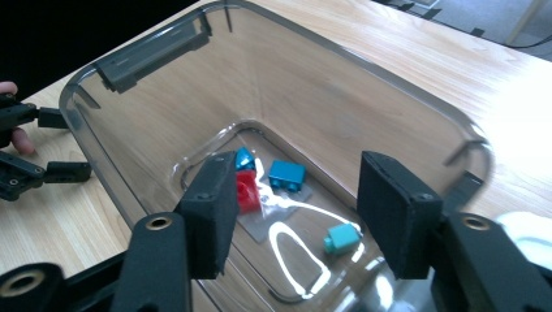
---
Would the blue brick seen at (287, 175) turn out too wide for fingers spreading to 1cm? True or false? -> True
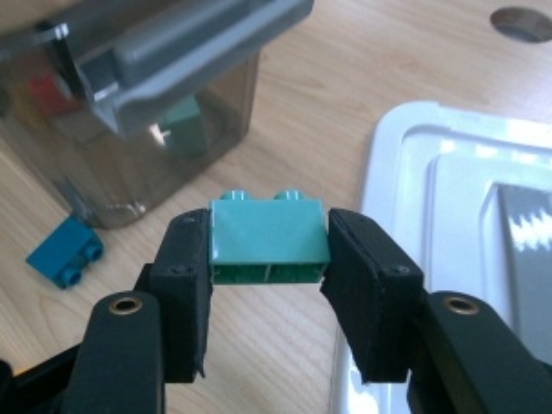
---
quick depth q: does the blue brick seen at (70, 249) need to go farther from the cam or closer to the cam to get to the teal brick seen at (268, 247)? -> Closer
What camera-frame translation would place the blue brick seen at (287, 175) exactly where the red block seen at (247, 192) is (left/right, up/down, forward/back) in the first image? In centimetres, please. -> 3.5cm to the left, 1.3cm down and 1.1cm back
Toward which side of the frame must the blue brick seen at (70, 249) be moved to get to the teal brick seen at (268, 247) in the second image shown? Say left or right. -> Right
